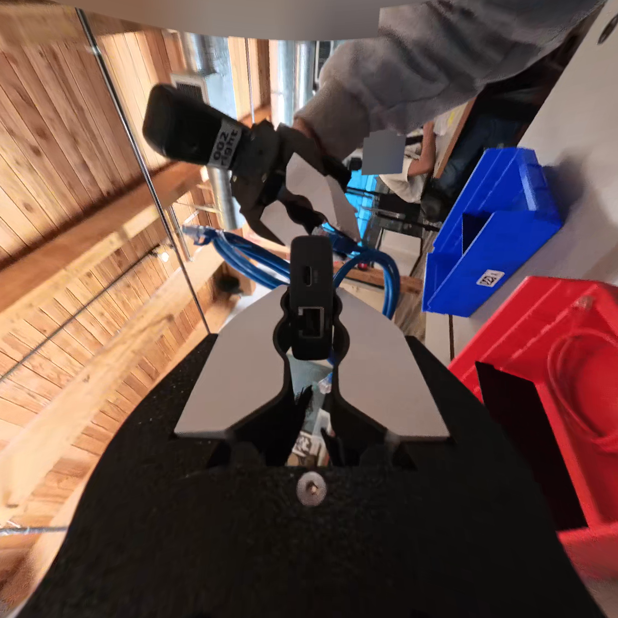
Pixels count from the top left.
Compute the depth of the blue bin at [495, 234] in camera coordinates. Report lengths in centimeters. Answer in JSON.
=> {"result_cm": 42.0}
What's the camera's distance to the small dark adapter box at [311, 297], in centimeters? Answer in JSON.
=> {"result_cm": 11.0}
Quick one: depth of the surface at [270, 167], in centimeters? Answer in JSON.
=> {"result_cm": 22.5}
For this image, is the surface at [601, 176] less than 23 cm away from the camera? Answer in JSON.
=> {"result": false}
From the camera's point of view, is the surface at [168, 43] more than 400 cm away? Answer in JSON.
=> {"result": false}
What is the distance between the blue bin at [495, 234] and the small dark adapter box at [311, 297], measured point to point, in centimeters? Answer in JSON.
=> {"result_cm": 44.7}
